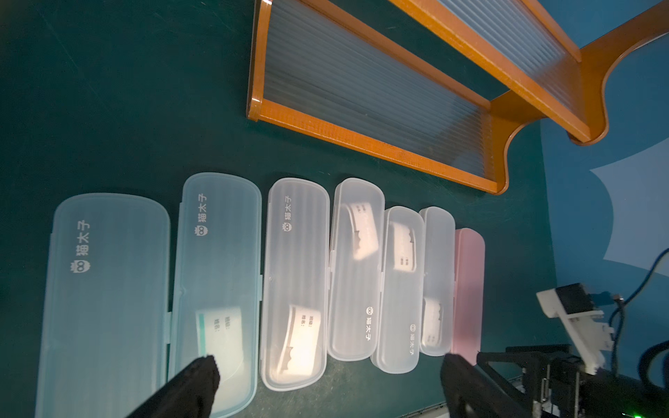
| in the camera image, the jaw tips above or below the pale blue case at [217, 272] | below |
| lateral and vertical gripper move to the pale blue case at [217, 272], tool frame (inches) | left: 4.2 / down: 2.1 |
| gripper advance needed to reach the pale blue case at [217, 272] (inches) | 4.5 |
